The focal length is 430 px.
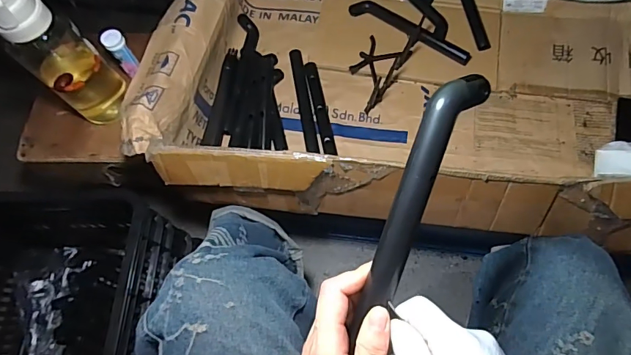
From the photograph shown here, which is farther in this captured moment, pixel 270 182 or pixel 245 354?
pixel 270 182

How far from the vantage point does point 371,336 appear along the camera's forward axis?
0.29 meters

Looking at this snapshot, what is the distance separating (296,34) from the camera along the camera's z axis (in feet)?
2.74

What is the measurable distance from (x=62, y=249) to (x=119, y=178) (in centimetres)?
22.7

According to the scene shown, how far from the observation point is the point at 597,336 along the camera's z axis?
16.21 inches

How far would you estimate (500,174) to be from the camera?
1.866 feet

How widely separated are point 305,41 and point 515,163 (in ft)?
1.47

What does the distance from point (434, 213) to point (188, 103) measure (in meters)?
0.42

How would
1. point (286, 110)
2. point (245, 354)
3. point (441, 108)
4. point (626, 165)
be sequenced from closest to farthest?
point (441, 108), point (245, 354), point (626, 165), point (286, 110)

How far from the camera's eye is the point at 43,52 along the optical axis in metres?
0.68

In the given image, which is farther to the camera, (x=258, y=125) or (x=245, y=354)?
(x=258, y=125)

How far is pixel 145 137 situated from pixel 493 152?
548 millimetres

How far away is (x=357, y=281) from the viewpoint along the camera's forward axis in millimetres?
311

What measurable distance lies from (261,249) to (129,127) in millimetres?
271

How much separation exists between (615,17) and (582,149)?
27.6 cm

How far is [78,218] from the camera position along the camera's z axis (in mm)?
950

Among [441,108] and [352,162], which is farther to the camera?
[352,162]

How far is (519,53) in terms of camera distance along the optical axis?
2.476 feet

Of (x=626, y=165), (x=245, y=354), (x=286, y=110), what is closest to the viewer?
(x=245, y=354)

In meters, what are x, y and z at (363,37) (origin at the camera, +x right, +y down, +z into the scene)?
(0.091, -0.262, 0.797)

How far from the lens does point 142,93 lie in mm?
665

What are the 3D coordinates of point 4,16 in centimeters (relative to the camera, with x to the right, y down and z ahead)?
(-37.3, -19.6, 56.5)

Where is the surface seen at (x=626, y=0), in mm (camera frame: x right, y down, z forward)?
(555, -316, 700)
